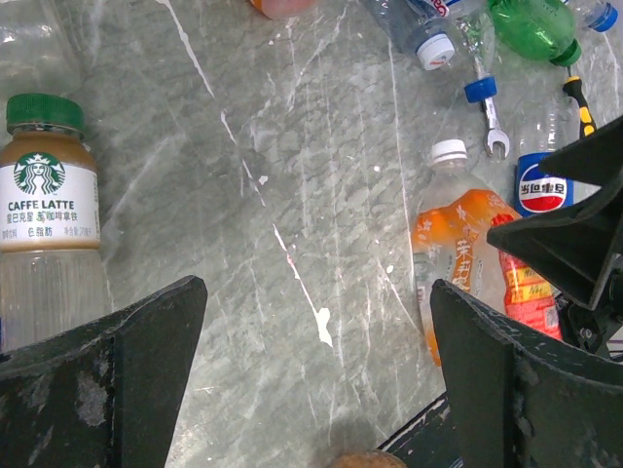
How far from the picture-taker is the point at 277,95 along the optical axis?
1.192 ft

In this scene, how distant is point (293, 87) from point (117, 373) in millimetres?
322

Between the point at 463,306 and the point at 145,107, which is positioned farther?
the point at 145,107

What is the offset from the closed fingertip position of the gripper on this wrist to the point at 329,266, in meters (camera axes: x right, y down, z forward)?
(0.014, 0.010, 0.217)

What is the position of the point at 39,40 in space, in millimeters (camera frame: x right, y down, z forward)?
(-183, -131, 292)

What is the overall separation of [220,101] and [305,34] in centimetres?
10.6

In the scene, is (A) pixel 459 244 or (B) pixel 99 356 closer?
(B) pixel 99 356

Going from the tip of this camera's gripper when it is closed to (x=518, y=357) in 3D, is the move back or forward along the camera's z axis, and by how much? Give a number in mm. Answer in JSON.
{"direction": "back", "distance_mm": 71}

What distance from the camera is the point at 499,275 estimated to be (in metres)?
0.299

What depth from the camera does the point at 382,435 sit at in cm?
37.0

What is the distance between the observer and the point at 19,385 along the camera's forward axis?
64 mm

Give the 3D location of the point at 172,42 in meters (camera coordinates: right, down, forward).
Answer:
(-0.108, -0.150, 0.333)

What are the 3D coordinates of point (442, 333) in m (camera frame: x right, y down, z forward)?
(0.041, 0.031, 0.130)

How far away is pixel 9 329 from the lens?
24.3cm

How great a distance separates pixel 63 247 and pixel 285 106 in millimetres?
205

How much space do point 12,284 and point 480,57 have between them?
1.531 ft

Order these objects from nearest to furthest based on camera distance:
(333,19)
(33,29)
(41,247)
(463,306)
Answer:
(463,306)
(41,247)
(33,29)
(333,19)

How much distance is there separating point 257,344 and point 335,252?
10.2cm

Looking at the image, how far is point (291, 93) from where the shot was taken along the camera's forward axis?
0.369 meters

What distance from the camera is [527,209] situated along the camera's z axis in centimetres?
42.9

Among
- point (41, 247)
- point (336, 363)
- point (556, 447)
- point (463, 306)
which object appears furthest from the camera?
point (336, 363)

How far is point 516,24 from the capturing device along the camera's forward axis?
44.3 cm

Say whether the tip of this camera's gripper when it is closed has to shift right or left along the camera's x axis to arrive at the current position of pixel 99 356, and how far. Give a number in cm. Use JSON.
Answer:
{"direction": "left", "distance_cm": 4.4}

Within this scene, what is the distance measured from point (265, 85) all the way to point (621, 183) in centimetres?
27.3

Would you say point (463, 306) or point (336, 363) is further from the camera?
point (336, 363)

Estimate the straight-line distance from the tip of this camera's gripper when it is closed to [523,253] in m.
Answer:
0.182

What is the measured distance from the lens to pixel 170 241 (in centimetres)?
31.8
